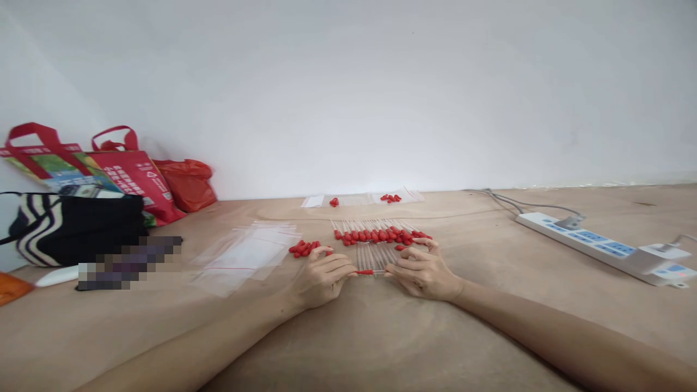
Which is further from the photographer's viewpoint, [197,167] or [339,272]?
[197,167]

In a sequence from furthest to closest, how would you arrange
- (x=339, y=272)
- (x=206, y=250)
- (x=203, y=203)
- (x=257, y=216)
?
1. (x=203, y=203)
2. (x=257, y=216)
3. (x=206, y=250)
4. (x=339, y=272)

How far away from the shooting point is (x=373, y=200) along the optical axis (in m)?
0.612

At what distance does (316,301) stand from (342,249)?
0.146m

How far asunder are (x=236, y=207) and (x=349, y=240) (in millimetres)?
473

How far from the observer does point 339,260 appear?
10.74 inches

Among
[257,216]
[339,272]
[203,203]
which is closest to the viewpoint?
[339,272]

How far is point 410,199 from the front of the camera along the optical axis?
607 mm

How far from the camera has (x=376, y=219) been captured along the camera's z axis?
0.492 m

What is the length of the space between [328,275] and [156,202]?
1.973 ft

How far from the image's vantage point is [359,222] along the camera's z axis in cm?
47.3

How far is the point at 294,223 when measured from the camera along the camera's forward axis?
18.81 inches

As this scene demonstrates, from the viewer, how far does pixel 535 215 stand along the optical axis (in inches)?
18.04

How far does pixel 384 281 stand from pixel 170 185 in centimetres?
70.4

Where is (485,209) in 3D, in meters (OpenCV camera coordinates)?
(0.401, 0.057, 0.535)

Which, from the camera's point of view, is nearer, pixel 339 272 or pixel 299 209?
pixel 339 272

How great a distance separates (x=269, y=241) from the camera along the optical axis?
404 millimetres

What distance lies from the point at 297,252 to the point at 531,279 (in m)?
0.420

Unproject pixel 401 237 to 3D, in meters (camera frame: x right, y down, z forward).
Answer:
(0.101, 0.127, 0.390)

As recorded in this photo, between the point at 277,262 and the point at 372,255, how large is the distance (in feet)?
0.626

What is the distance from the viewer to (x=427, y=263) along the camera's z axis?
9.82 inches

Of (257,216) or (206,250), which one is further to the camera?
(257,216)

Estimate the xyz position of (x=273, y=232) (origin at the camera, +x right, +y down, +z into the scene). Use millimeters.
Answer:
(-210, 124, 434)
